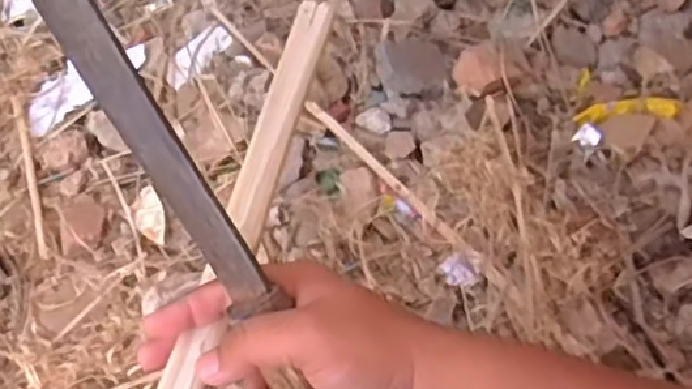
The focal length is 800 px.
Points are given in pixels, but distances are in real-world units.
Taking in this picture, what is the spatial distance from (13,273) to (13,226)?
0.221 ft

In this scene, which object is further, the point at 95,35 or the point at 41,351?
the point at 41,351

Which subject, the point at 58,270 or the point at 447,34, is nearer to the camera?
the point at 58,270

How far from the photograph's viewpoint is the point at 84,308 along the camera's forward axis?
0.879 metres

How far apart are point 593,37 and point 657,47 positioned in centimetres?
8.3

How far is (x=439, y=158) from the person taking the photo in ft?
3.089

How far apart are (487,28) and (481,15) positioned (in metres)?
0.036

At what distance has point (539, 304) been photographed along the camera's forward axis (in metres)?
0.839

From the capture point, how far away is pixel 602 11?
3.657 feet

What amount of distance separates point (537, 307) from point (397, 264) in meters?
0.158

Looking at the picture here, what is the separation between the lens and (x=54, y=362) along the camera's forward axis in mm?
832

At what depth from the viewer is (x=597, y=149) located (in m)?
0.991

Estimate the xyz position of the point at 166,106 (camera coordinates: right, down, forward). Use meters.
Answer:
(-0.240, -0.117, 1.047)

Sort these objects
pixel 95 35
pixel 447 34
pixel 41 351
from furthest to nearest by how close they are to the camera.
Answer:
pixel 447 34 → pixel 41 351 → pixel 95 35

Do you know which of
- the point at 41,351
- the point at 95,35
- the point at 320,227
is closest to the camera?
the point at 95,35

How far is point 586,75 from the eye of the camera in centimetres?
108.1

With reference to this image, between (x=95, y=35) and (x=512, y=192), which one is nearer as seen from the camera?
(x=95, y=35)

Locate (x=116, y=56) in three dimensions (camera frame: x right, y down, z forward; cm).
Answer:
(-10.6, -6.3, 36.1)

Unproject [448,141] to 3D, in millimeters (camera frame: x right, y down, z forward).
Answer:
(120, -62, 946)

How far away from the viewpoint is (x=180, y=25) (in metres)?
1.114

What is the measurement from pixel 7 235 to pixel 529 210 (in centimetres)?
61.5

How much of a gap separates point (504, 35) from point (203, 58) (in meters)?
0.420

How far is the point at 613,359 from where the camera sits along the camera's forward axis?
81.4 centimetres
